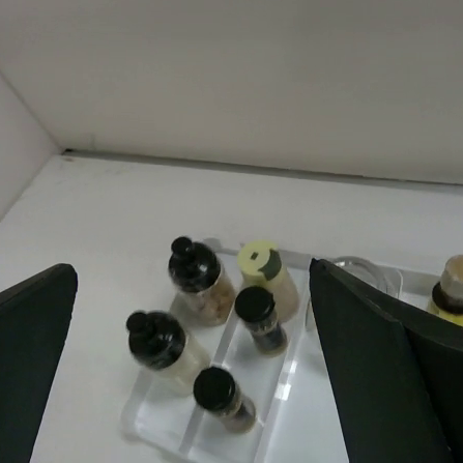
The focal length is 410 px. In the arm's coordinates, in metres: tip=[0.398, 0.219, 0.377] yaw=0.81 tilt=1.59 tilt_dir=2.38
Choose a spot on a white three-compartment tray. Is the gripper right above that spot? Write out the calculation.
White three-compartment tray: pixel (297, 429)
Spot straight below the gripper: (302, 458)
Gap right in the image ≈ -0.001 m
Gap up in the image ≈ 0.027 m
Image right, in the arm's axes = (cos(yaw), sin(yaw)) = (cos(0.81), sin(0.81)) = (0.689, 0.724)
Image up, in the arm's axes = (-sin(yaw), cos(yaw)) = (-0.724, 0.689)
Move = gap right * image right + gap up * image up = -0.001 * (0.689, 0.724) + 0.027 * (-0.724, 0.689) = (-0.020, 0.018) m
Goal = tip + move = (0.398, 0.219) + (-0.020, 0.018) = (0.378, 0.237) m
Length of the move = sqrt((-0.020)^2 + 0.018^2) = 0.027 m
Lined up (within 0.02 m)? 0.027 >= 0.02, so no
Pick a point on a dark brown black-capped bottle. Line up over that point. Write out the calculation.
Dark brown black-capped bottle: pixel (216, 391)
Spot straight below the gripper: (302, 458)
Gap right in the image ≈ -0.058 m
Gap up in the image ≈ 0.039 m
Image right, in the arm's axes = (cos(yaw), sin(yaw)) = (cos(0.81), sin(0.81)) = (0.689, 0.724)
Image up, in the arm's axes = (-sin(yaw), cos(yaw)) = (-0.724, 0.689)
Move = gap right * image right + gap up * image up = -0.058 * (0.689, 0.724) + 0.039 * (-0.724, 0.689) = (-0.068, -0.015) m
Goal = tip + move = (0.398, 0.219) + (-0.068, -0.015) = (0.330, 0.204) m
Length of the move = sqrt((-0.068)^2 + (-0.015)^2) = 0.070 m
Lined up to begin with (within 0.02 m)? 0.070 >= 0.02, so no
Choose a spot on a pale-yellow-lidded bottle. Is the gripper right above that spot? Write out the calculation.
Pale-yellow-lidded bottle: pixel (262, 268)
Spot straight below the gripper: (302, 458)
Gap right in the image ≈ -0.005 m
Gap up in the image ≈ 0.158 m
Image right, in the arm's axes = (cos(yaw), sin(yaw)) = (cos(0.81), sin(0.81)) = (0.689, 0.724)
Image up, in the arm's axes = (-sin(yaw), cos(yaw)) = (-0.724, 0.689)
Move = gap right * image right + gap up * image up = -0.005 * (0.689, 0.724) + 0.158 * (-0.724, 0.689) = (-0.118, 0.105) m
Goal = tip + move = (0.398, 0.219) + (-0.118, 0.105) = (0.280, 0.324) m
Length of the move = sqrt((-0.118)^2 + 0.105^2) = 0.158 m
Lined up (within 0.02 m)? 0.158 >= 0.02, so no
